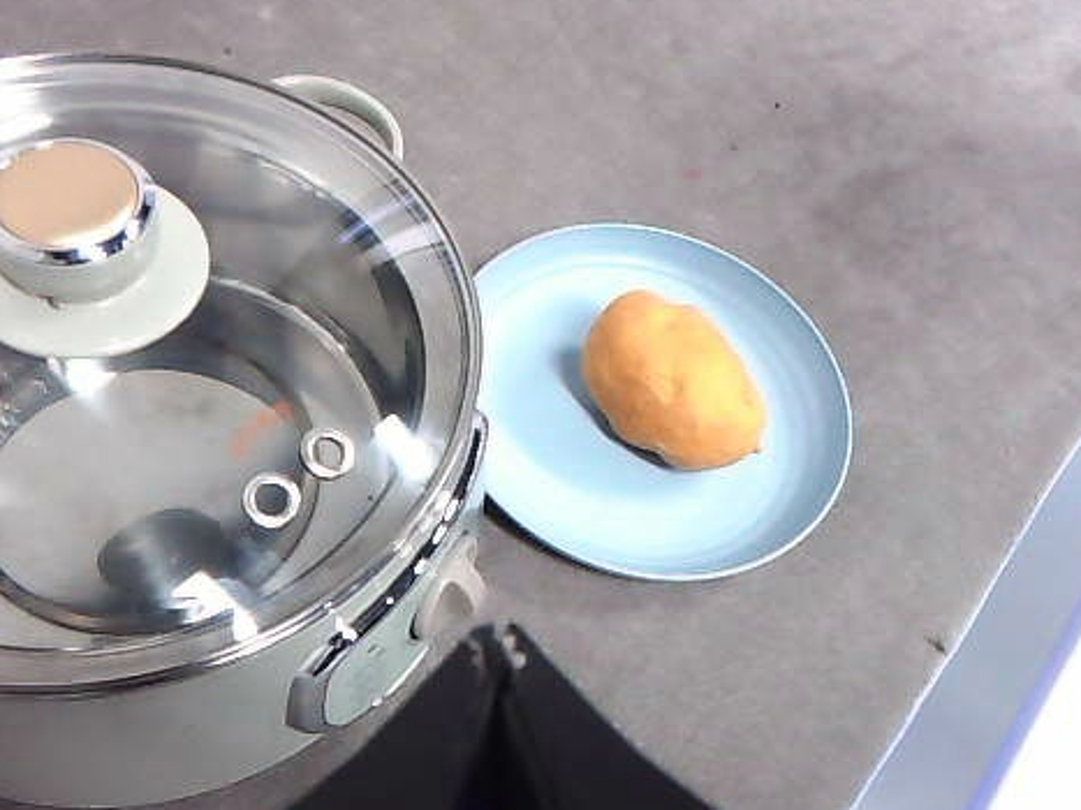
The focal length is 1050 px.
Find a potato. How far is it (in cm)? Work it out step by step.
Pixel: (670, 378)
Edges: (617, 298), (720, 465)
Size in pixels = √((720 - 617)² + (465 - 298)²) = 196 px
True size ≈ 9.0 cm
Distance = focal length × true size / size in pixels = 1050 × 9.0 / 196 = 48.2 cm
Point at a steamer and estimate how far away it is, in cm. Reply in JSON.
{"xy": [399, 653], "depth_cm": 36.0}
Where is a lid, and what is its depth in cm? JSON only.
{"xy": [86, 355], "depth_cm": 30.2}
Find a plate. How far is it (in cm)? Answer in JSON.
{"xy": [549, 401], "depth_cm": 50.8}
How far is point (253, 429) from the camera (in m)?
0.409
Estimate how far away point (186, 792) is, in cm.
36.7
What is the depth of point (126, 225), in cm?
29.4
